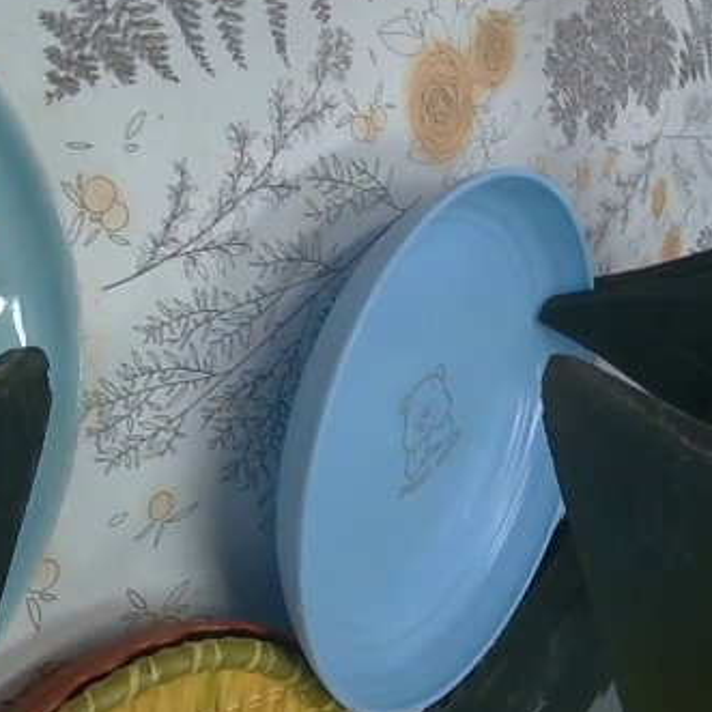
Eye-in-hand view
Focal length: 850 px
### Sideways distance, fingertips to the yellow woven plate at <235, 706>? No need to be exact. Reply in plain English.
Roughly 2 cm to the left for the yellow woven plate at <235, 706>.

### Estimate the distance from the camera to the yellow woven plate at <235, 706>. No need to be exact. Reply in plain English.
26 cm from the camera.

